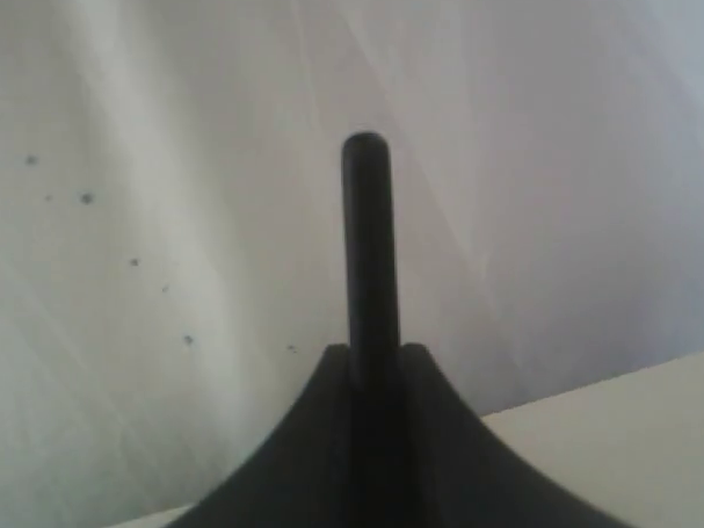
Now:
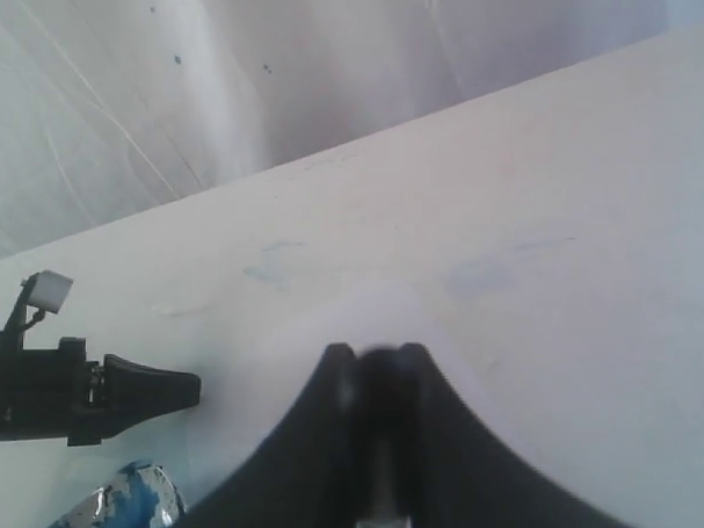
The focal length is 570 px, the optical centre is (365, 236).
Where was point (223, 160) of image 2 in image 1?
[231, 449]
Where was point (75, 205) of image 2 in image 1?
[51, 499]
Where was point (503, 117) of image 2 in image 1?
[592, 434]
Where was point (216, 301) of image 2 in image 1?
out of view
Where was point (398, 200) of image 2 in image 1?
out of view
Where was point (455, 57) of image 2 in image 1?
[511, 338]
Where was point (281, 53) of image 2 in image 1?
[308, 332]
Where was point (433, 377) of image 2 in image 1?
on the gripper
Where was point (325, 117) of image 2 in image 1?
hidden
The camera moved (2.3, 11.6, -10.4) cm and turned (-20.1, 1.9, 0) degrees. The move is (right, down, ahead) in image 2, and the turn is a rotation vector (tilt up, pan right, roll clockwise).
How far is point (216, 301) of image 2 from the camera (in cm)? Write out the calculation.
Same point in image 1: out of view, so can't triangulate
Depth: about 57.4 cm
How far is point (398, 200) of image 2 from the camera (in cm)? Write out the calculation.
Same point in image 1: out of view, so can't triangulate
Depth: about 58.0 cm
